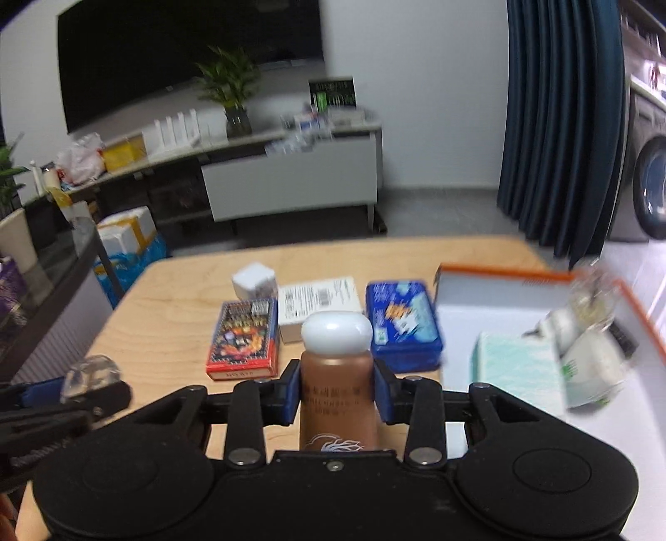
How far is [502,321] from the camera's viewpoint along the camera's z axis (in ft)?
0.907

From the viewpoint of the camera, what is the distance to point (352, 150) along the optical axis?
0.958m

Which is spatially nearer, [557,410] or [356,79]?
[557,410]

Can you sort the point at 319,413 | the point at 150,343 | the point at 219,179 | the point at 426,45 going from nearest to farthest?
the point at 319,413, the point at 150,343, the point at 219,179, the point at 426,45

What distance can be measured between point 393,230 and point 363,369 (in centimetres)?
123.6

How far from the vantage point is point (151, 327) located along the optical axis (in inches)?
12.29

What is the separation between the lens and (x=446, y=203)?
1.521 metres

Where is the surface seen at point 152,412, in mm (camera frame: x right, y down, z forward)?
(-51, 34, 71)

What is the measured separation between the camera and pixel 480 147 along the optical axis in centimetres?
138.5

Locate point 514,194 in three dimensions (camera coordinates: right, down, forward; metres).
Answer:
(0.864, -0.470, 1.259)

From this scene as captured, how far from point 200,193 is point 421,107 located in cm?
108.9

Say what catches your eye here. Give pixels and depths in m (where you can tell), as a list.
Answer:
- red card box [246,339]: 0.263 m
- white charger [253,279]: 0.324 m
- white carton [318,305]
- brown bottle [337,383]: 0.116 m
- pale green box [515,370]: 0.194 m
- blue tin [402,324]: 0.248 m

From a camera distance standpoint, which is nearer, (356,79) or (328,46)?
(328,46)

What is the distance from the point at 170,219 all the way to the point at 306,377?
1.291 meters

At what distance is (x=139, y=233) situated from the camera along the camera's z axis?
3.299 feet

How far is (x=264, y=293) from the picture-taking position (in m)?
0.324

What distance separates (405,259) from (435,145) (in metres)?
1.298

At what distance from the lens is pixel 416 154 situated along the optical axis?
1429 mm
